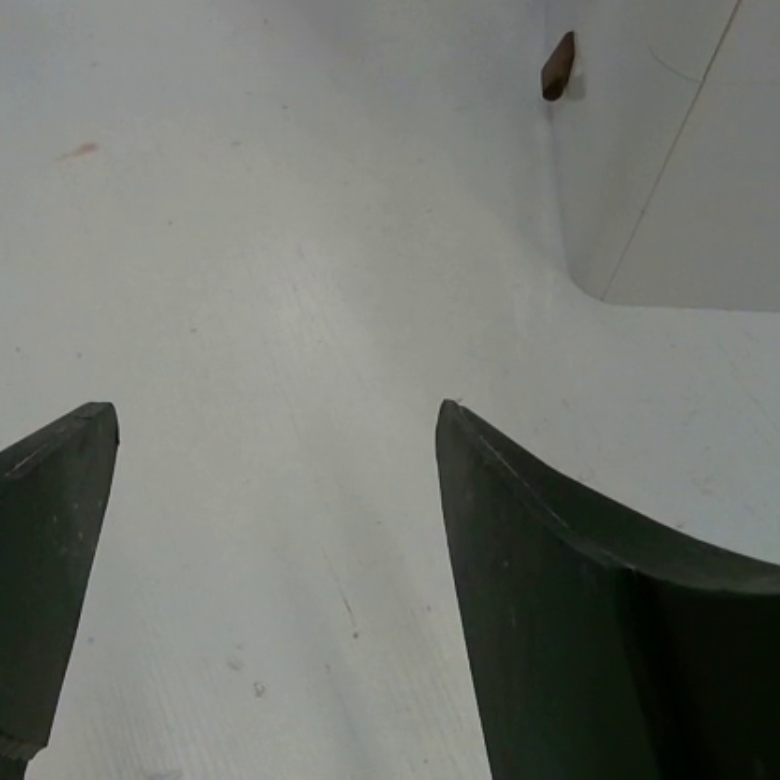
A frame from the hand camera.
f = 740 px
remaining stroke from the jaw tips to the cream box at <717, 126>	6.6 in
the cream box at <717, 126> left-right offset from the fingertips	Right: 6.6 in
